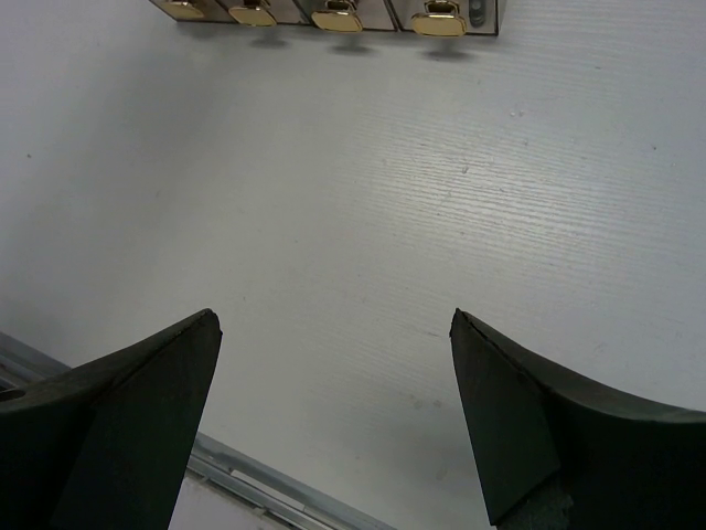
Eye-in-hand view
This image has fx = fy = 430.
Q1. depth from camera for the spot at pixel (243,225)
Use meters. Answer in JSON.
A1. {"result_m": 0.396}

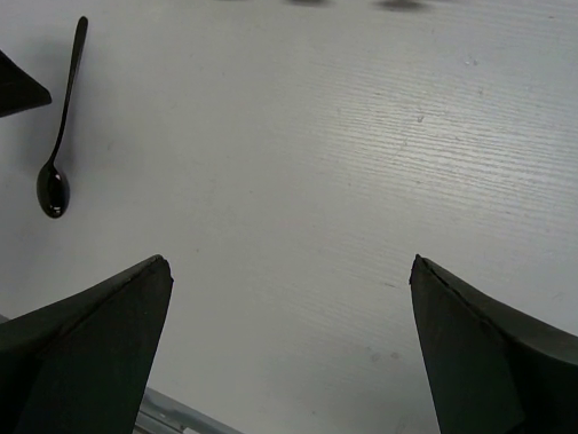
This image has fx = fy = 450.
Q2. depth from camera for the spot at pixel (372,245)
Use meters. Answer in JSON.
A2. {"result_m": 0.345}

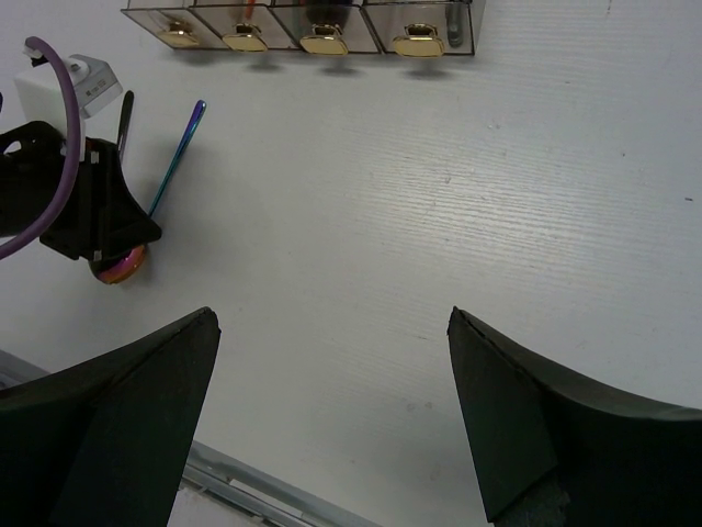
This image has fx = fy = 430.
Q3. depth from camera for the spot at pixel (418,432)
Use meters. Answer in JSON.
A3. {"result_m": 0.341}

